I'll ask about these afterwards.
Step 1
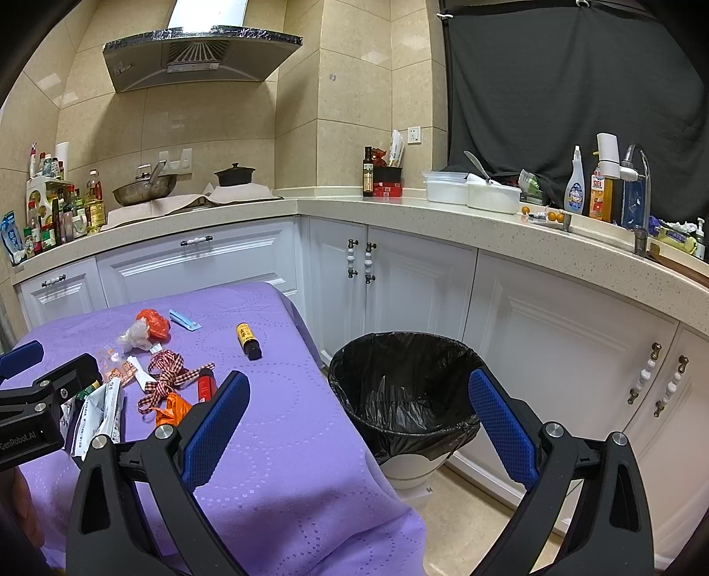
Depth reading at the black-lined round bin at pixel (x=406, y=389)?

55.0 centimetres

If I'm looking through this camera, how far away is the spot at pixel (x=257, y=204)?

89.0 centimetres

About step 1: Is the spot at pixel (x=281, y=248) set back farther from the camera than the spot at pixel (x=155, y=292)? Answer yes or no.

yes

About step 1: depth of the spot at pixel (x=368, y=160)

109.8 centimetres

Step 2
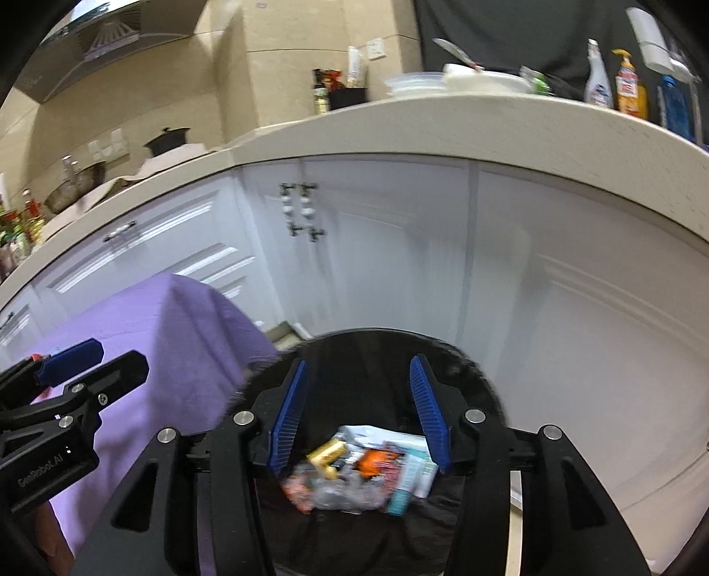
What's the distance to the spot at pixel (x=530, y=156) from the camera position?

15.5 centimetres

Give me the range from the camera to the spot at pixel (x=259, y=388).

27.9 centimetres

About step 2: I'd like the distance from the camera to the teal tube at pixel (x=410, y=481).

26.1 centimetres

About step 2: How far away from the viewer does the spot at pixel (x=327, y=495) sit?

25.0 centimetres

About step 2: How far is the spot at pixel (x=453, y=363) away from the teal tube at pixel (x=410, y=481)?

15.1 centimetres

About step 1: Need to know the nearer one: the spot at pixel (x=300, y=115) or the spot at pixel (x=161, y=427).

the spot at pixel (x=161, y=427)

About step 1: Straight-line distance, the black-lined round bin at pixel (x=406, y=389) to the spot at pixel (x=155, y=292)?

85.5 centimetres

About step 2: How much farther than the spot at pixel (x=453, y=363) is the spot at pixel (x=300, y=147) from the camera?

13.0 centimetres

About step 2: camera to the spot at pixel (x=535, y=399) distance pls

27.8 centimetres

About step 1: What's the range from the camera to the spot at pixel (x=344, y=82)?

97.5 centimetres

